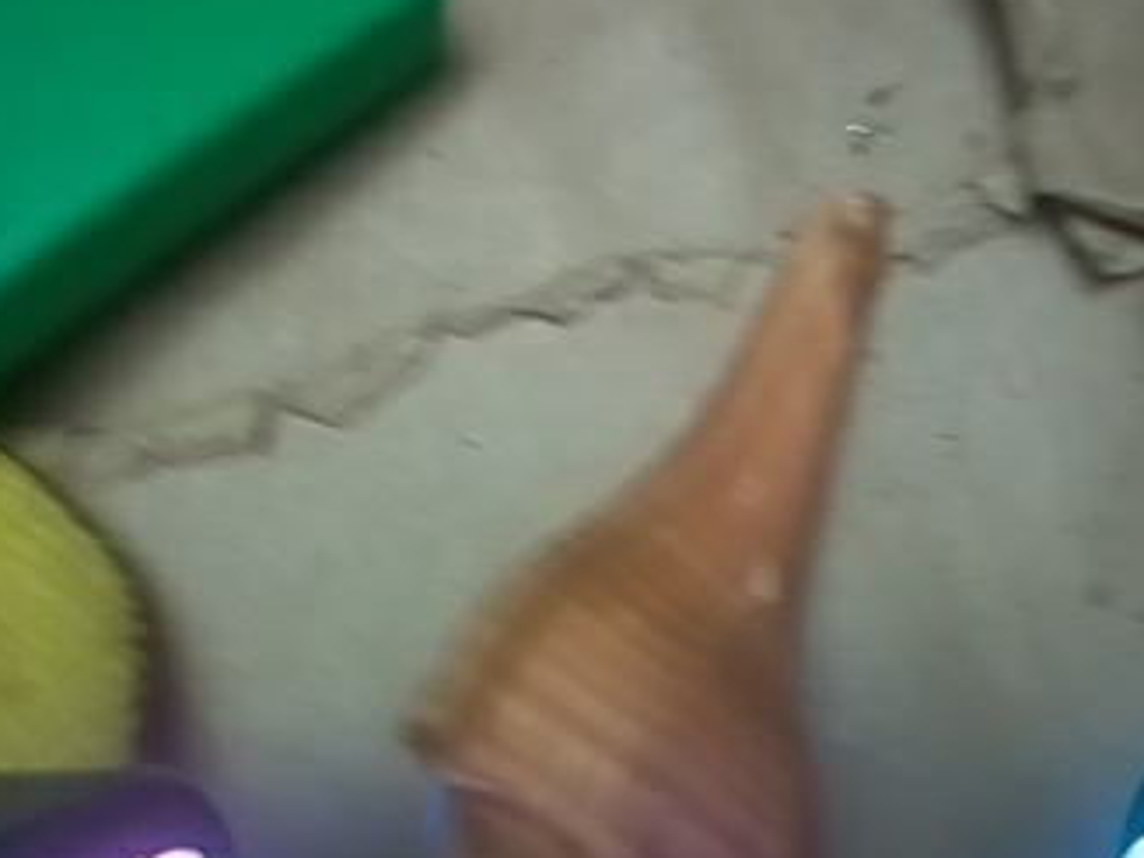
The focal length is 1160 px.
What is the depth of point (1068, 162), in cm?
10.6
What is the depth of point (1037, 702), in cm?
10.6
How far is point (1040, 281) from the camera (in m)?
0.110
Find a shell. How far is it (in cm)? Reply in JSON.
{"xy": [610, 740], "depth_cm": 7.9}
